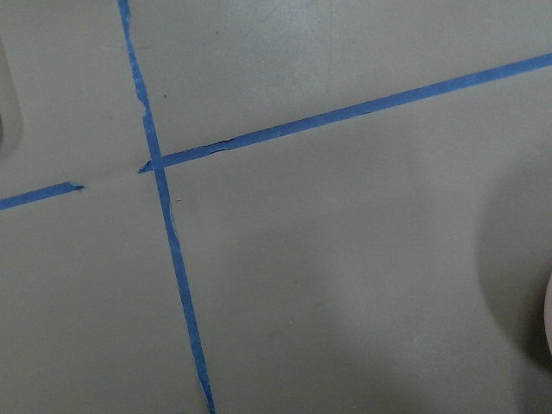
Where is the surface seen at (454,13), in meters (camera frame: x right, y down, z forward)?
(0.151, -0.164, 0.338)

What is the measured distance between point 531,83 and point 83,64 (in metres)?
0.40

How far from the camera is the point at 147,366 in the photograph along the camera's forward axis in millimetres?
358

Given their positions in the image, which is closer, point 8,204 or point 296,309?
point 296,309

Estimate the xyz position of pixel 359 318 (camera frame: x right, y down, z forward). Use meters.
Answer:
(0.070, 0.096, 0.340)

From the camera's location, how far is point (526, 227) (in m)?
0.33

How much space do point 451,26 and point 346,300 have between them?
9.85 inches

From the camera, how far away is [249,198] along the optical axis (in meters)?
0.35

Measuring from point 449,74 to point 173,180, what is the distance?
10.09 inches

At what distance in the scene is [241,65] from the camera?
356 millimetres

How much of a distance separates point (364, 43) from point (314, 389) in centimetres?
30.2

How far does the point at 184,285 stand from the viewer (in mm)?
356

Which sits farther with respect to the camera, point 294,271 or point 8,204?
point 8,204

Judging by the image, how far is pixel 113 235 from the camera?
1.196 ft

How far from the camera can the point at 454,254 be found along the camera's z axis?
333 mm

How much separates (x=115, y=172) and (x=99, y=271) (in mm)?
91

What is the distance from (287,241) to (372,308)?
91 millimetres

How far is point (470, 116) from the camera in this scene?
33.5 centimetres

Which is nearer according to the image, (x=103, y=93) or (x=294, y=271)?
(x=294, y=271)

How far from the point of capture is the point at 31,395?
0.37 m

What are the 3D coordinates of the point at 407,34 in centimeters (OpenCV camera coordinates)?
(11.2, -14.7, 34.2)
